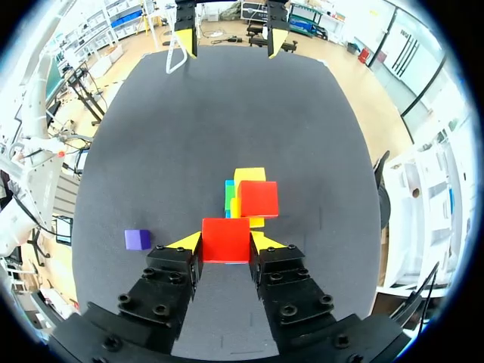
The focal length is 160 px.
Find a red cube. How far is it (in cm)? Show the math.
Pixel: (258, 196)
Edge pixels: (258, 181), (258, 216)
Apparent size = 216 - 181 = 35 px
Real size ≈ 2.9 cm
Distance from the camera = focal length × real size / apparent size = 160 × 2.9 / 35 = 13.3 cm
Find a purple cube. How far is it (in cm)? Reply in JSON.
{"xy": [137, 238], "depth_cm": 18.6}
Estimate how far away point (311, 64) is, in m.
0.397
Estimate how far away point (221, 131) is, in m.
0.283
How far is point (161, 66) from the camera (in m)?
0.364
